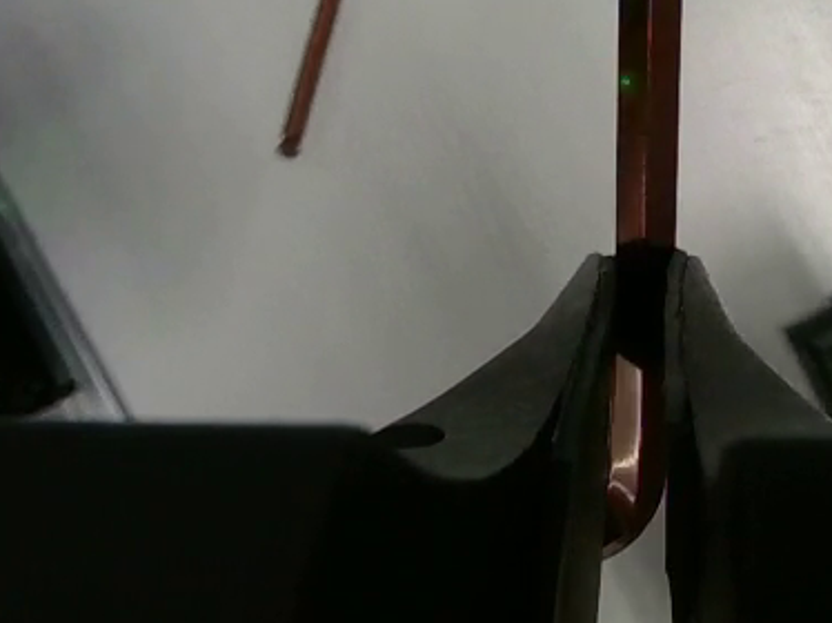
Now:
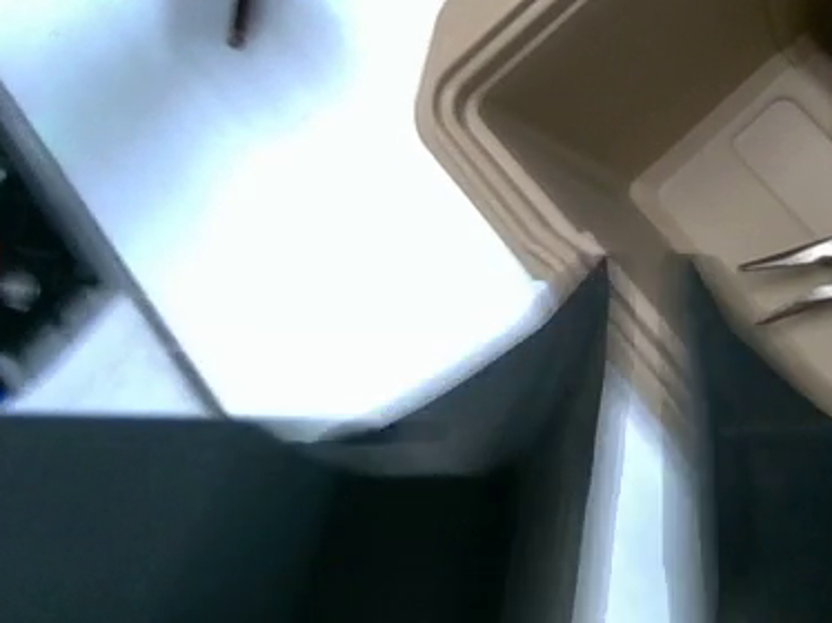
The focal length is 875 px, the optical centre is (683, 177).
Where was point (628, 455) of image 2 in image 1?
out of view
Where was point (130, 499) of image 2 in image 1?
on the gripper
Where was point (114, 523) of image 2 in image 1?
on the gripper
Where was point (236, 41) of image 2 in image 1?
[290, 145]
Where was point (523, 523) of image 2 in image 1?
on the gripper
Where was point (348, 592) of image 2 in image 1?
on the gripper
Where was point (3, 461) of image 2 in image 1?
on the gripper
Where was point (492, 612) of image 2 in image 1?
on the gripper
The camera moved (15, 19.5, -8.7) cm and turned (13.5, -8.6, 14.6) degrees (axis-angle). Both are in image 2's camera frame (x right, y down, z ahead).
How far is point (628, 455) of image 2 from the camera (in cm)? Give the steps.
In image 1: out of view, so can't triangulate
Depth ≈ 40.0 cm
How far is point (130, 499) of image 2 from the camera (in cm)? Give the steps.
In image 1: it moves with the camera, so can't triangulate
Depth ≈ 3.6 cm
